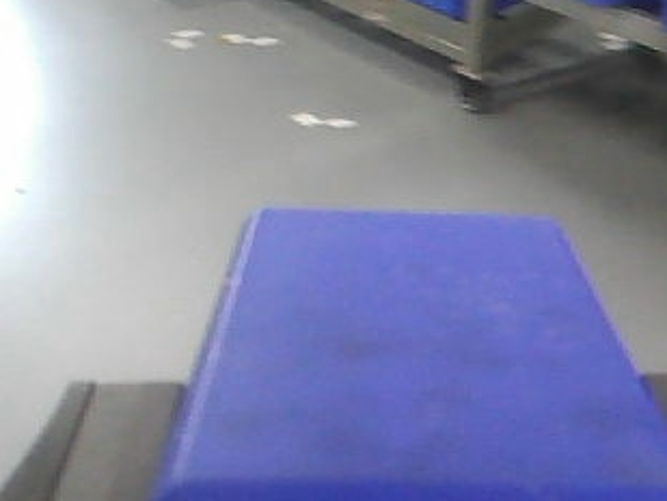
Please report the distance between the lens and the point at (91, 156).
Options: 7.1 m | 4.1 m | 2.3 m
=> 2.3 m
What's the z-distance of the point at (581, 80) from the camera?
Options: 4.0 m | 1.3 m | 2.7 m | 1.8 m
=> 2.7 m
From this vantage point, how far off is the point at (20, 163)?
Options: 2.3 m | 3.3 m | 4.7 m
=> 2.3 m
